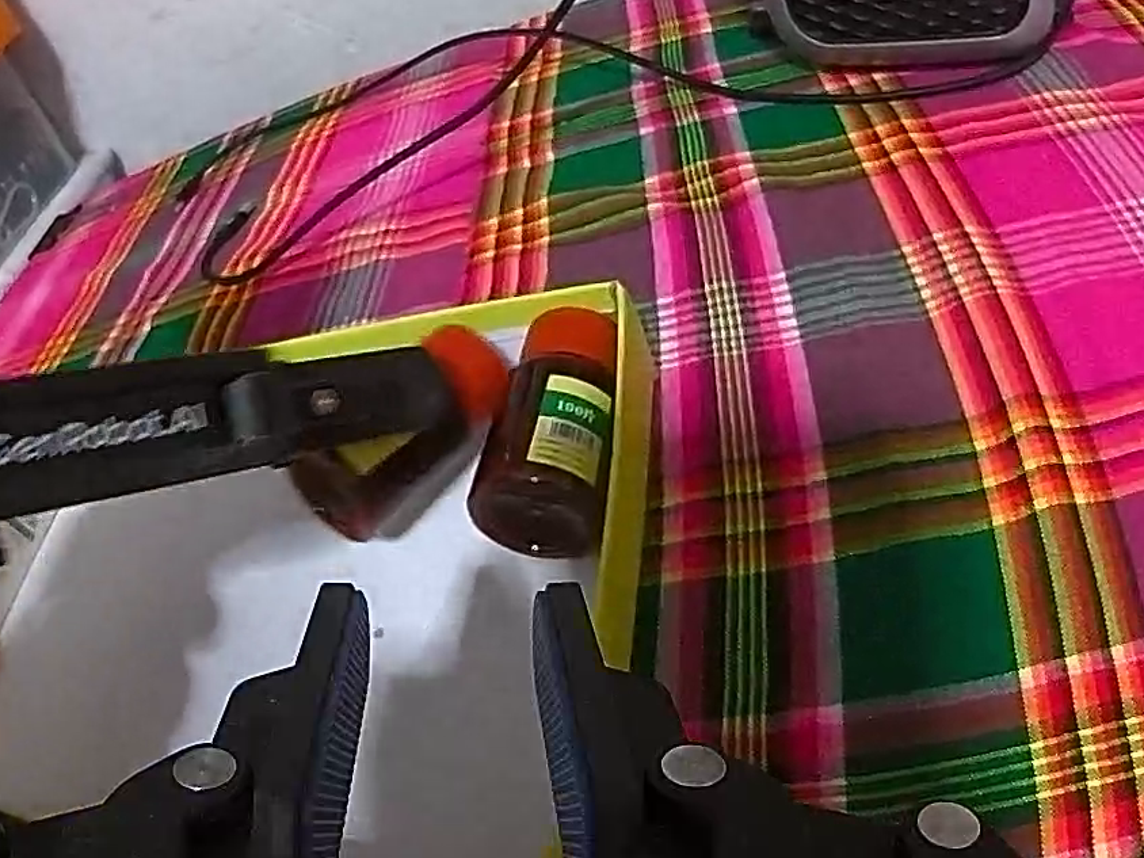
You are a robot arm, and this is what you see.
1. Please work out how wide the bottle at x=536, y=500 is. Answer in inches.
about 1.0 inches
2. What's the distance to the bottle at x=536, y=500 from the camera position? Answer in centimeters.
about 17.8 centimeters
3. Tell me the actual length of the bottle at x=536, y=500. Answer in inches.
about 2.4 inches
